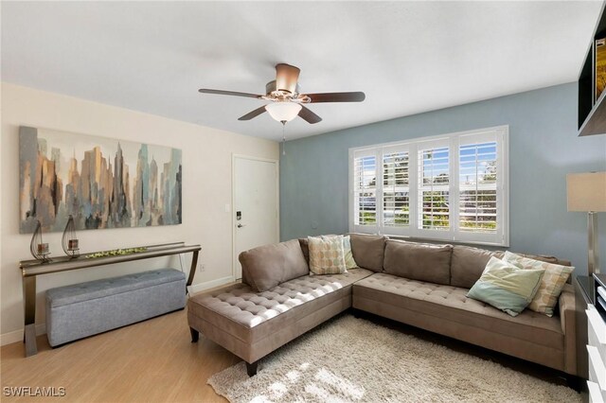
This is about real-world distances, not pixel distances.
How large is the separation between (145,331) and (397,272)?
2784mm

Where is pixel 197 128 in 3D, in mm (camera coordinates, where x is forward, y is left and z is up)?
(3926, 1530, 1064)

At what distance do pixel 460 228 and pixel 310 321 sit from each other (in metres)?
2.11

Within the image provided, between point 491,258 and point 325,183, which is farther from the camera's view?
point 325,183

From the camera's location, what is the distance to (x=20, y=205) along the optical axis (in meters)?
2.57

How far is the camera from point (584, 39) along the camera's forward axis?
1882 millimetres

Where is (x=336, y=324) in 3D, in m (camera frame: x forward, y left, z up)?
(2.80, -0.35, -1.28)

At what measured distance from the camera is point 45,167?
2.71 metres

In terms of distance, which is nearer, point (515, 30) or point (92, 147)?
point (515, 30)

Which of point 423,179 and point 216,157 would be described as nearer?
point 423,179

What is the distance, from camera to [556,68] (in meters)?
2.32

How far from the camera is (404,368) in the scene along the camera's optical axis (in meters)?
2.08

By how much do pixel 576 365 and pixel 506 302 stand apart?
1.64 ft

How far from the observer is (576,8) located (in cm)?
158

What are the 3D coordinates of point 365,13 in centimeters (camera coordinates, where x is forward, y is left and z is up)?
(161, -37, 112)

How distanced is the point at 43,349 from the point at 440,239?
423 centimetres

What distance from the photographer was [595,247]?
218cm

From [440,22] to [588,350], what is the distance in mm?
2011

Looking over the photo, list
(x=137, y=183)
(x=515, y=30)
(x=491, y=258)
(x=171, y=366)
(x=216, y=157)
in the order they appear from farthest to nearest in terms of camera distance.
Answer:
(x=216, y=157), (x=137, y=183), (x=491, y=258), (x=171, y=366), (x=515, y=30)

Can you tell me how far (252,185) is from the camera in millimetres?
4684

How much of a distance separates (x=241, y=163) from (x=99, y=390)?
130 inches

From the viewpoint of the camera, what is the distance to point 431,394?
71.0 inches

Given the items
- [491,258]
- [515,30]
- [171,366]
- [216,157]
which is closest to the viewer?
[515,30]
